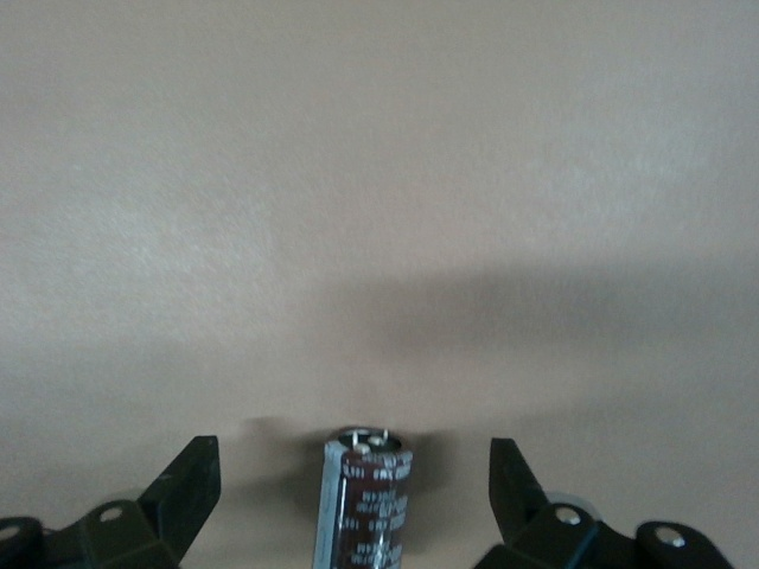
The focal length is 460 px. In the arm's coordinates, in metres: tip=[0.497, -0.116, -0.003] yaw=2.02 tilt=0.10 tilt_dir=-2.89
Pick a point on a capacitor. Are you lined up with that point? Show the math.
Capacitor: at (368, 461)
Going straight down, the gripper lands at: (354, 463)
Offset right in the picture ≈ 0.006 m
Offset up in the picture ≈ 0.008 m
Picture right, in the arm's axes = (cos(yaw), sin(yaw)) = (cos(2.02), sin(2.02)) = (-0.434, 0.901)
Picture up, in the arm's axes = (-sin(yaw), cos(yaw)) = (-0.901, -0.434)
Move = offset right × picture right + offset up × picture up = 0.006 × (-0.434, 0.901) + 0.008 × (-0.901, -0.434) = (-0.010, 0.002) m
New position = tip + move = (0.497, -0.116) + (-0.010, 0.002) = (0.487, -0.114) m
Distance to move = √((-0.010)² + 0.002²) = 0.010 m
Lined up (within 0.02 m)? 0.010 < 0.02, so yes
